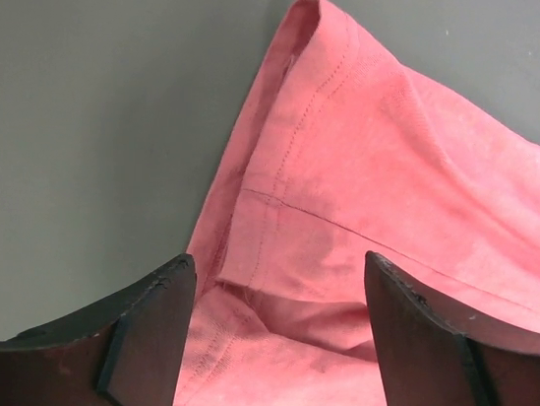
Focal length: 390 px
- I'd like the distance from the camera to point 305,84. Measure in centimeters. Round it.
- I'd say 16cm.
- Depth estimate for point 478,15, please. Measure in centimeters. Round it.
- 20cm from the camera.
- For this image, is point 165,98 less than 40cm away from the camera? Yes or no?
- yes
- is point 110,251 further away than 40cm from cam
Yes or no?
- no
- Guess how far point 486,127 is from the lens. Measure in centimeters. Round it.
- That's 19cm.
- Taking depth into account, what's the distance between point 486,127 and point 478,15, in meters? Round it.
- About 0.06m, straight-line.
